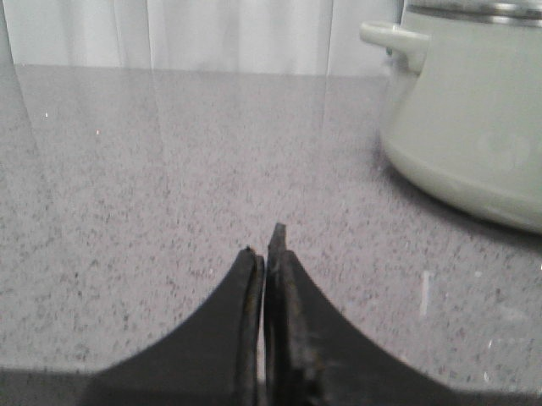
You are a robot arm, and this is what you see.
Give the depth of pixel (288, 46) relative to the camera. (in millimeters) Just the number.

741

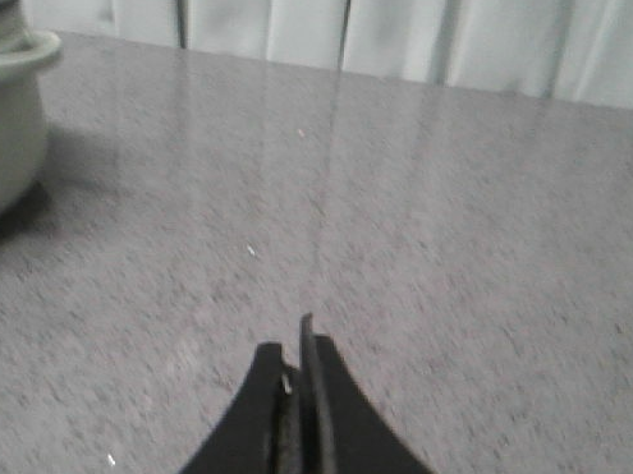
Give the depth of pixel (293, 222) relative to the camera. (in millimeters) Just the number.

442

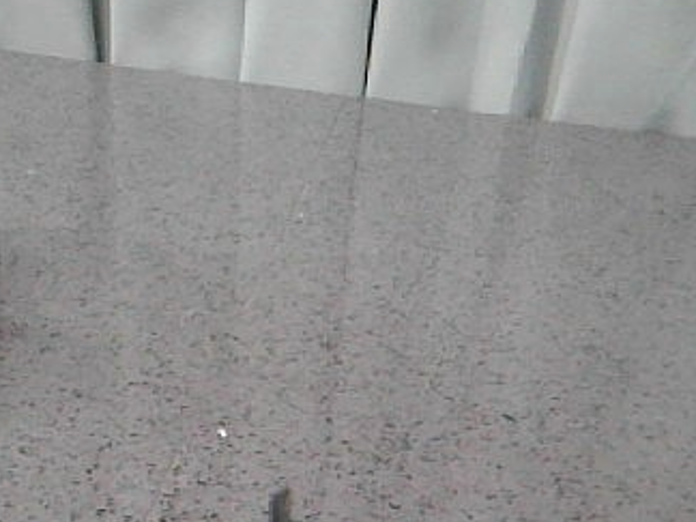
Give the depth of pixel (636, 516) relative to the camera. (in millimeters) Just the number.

394

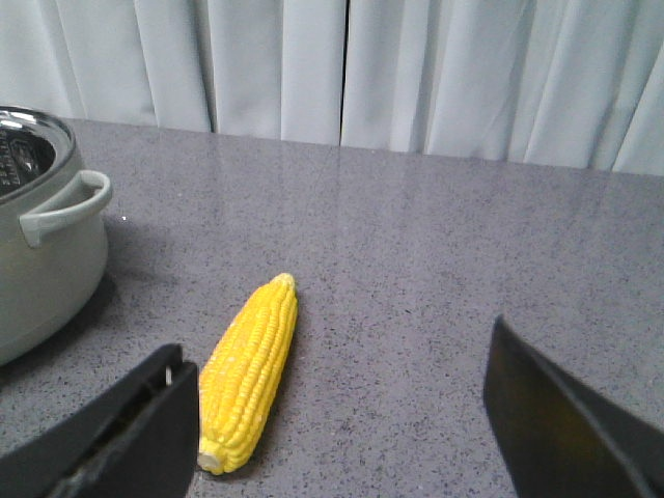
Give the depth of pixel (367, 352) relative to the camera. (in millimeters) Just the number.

411

